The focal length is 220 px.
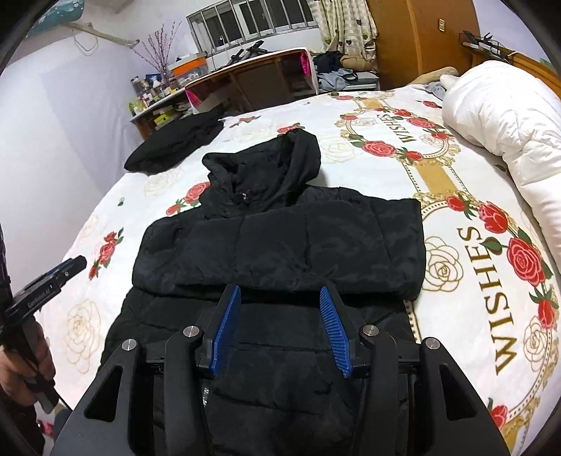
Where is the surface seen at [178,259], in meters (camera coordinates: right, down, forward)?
(-0.163, 0.039, 0.323)

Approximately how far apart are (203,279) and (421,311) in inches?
11.81

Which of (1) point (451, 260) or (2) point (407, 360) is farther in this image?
(1) point (451, 260)

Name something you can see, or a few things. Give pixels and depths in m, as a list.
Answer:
- black padded hooded jacket (280, 239): 0.275 m
- rose-printed white bedspread (456, 262): 0.257 m

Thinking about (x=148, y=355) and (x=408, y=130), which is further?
(x=408, y=130)

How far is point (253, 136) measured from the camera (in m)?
0.740

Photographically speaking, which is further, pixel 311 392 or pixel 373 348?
pixel 311 392

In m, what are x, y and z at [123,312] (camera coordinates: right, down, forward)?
(-0.290, 0.144, 0.305)

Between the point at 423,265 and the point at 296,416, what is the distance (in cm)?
23.2

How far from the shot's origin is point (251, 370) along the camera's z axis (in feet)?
0.684

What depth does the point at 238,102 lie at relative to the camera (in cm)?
149.6

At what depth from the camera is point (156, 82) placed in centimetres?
137.4

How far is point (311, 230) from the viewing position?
26.6 cm

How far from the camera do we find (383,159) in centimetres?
46.6

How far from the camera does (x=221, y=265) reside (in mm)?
281

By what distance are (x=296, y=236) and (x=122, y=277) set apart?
42.9cm

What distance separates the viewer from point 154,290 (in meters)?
0.311

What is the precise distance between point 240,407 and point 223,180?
422mm
